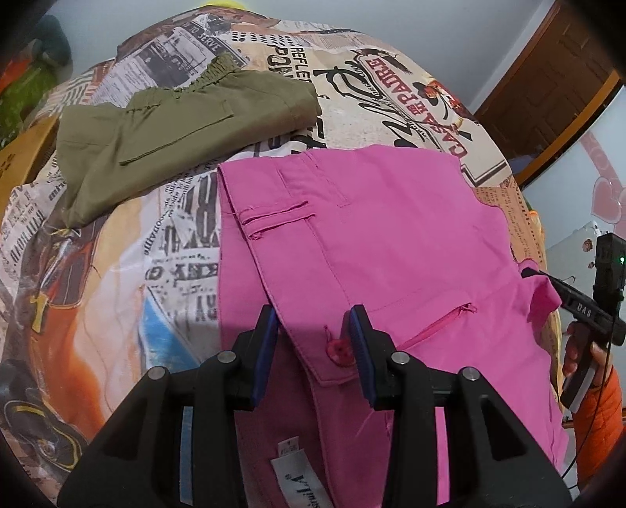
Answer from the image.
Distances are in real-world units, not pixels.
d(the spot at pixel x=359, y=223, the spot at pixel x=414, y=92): 34.6 cm.
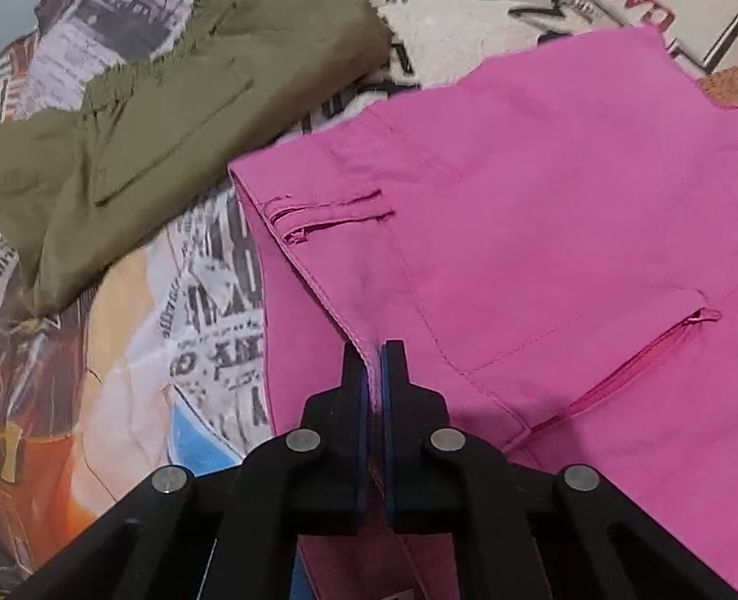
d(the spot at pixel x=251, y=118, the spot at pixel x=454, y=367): 15.0 cm.
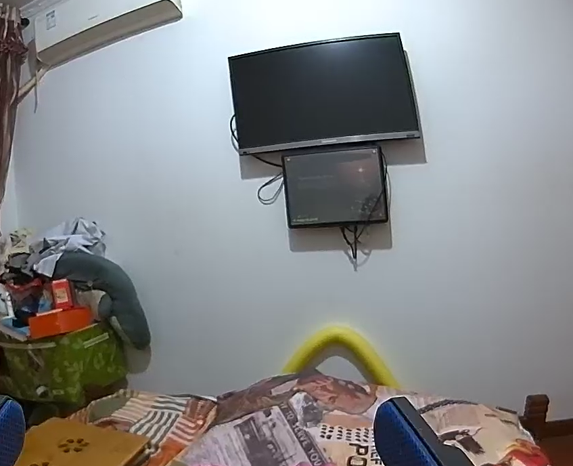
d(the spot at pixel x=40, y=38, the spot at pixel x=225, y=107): 116.9 cm.
